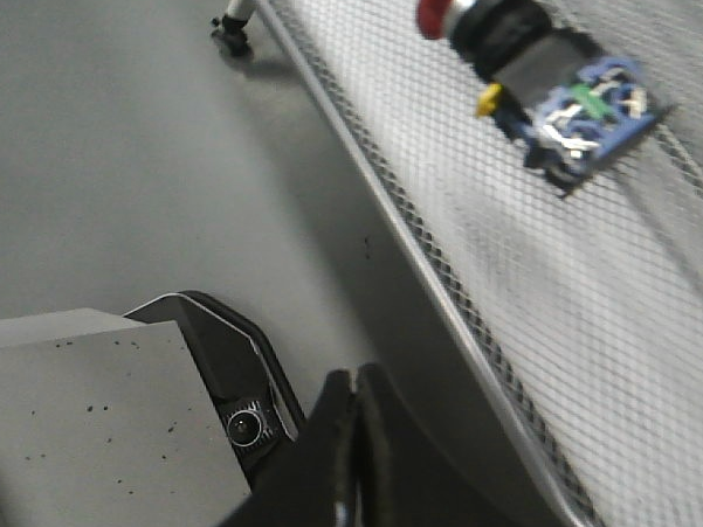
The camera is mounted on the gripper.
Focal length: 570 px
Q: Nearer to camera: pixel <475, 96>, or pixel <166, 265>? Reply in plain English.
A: Pixel <475, 96>, it seems.
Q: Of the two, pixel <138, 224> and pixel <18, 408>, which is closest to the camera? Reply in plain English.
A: Looks like pixel <18, 408>.
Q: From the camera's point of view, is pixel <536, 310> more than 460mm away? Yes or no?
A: no
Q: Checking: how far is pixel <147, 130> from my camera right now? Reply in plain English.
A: About 1143mm.
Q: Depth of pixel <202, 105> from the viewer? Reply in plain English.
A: 1146mm.
